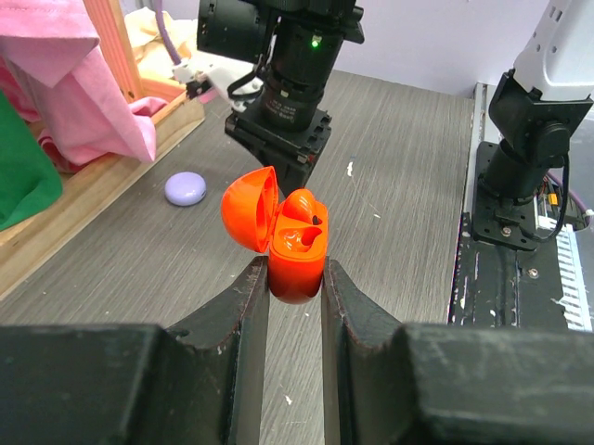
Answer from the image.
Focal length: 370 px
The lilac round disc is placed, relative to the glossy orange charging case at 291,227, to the left in this shot.
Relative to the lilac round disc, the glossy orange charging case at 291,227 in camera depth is closer.
